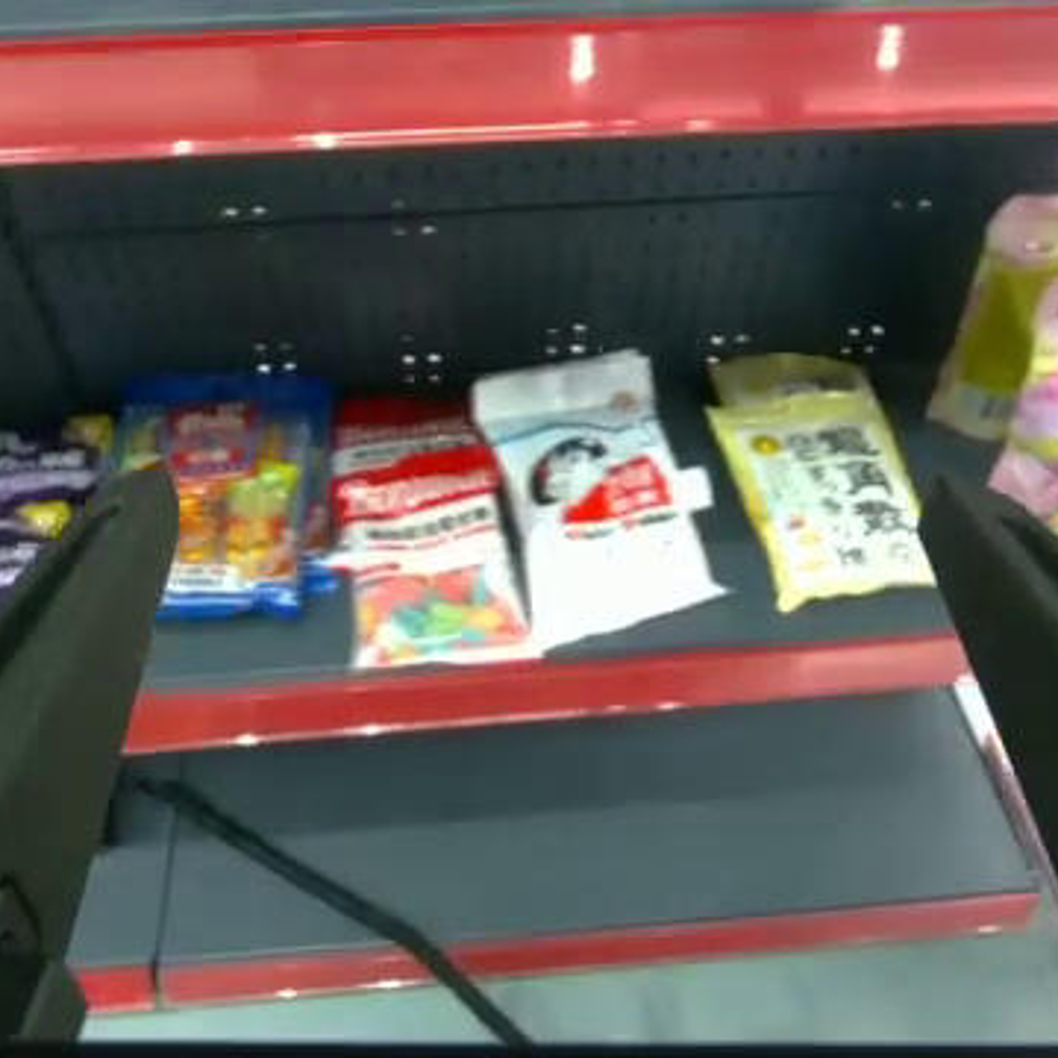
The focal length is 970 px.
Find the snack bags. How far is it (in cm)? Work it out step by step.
Position in the image: (424, 574)
Edges: (334, 548), (502, 516)
Size in the image = √((502 − 334)² + (548 − 516)²) = 171 px
Physical size ≈ 12.0 cm
Depth = focal length × physical size / size in the image = 970 × 12.0 / 171 = 68.1 cm
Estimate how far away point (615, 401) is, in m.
0.75
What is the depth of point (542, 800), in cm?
99.4
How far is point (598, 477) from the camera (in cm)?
69.9
